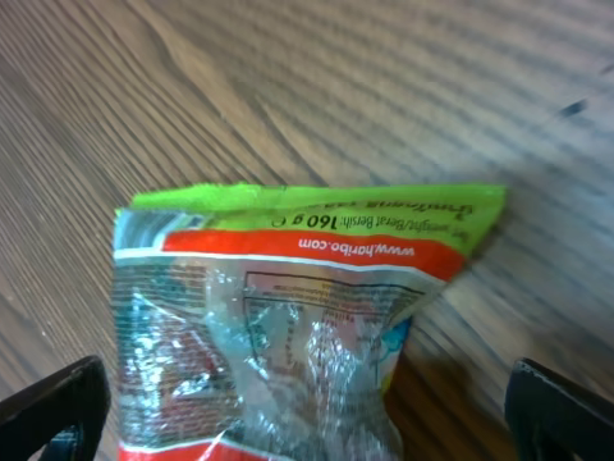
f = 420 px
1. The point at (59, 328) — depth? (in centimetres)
20.6 cm
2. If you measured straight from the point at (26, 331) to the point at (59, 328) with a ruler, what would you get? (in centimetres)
2.8 cm
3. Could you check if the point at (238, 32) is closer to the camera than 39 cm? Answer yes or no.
yes
